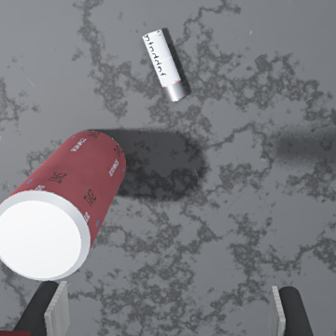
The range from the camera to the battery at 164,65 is 34 centimeters.
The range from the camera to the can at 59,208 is 25 centimeters.
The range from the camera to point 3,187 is 40 centimeters.
